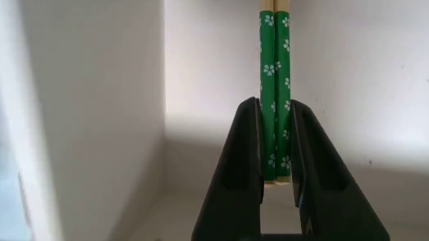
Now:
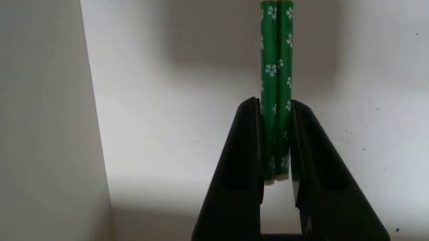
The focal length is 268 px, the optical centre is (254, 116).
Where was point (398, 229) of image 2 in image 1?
[371, 162]
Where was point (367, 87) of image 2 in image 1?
[349, 52]
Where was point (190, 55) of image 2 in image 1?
[227, 26]
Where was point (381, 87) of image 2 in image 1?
[358, 53]
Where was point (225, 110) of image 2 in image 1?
[248, 66]
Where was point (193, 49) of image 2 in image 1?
[229, 22]
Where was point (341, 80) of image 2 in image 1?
[331, 47]
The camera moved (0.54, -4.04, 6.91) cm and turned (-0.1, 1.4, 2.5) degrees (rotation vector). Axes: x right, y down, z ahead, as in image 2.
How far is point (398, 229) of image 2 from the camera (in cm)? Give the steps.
In image 1: (371, 162)
Lens distortion: small
Corrected for the turn = (371, 162) rotated by (0.1, -1.4, -2.5) degrees = (365, 156)
Parallax in y = 156 - 229 = -73 px
Pixels from centre = 156 - 116 = 40 px
Depth = (focal length * move down - pixels from centre * move ahead) / parallax = (268 * (-4.04) - 40 * 6.91) / (-73) = (-1082.72 - 276.4) / (-73) = -1359.12 / (-73) = 18.6 cm
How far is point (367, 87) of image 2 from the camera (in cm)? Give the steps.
In image 1: (349, 52)
Lens distortion: small
Corrected for the turn = (349, 52) rotated by (0.1, -1.4, -2.5) degrees = (339, 48)
Parallax in y = 48 - 87 = -39 px
Pixels from centre = 48 - 116 = -68 px
Depth = (focal length * move down - pixels from centre * move ahead) / parallax = (268 * (-4.04) - (-68) * 6.91) / (-39) = (-1082.72 - (-469.88)) / (-39) = -612.84 / (-39) = 15.7 cm
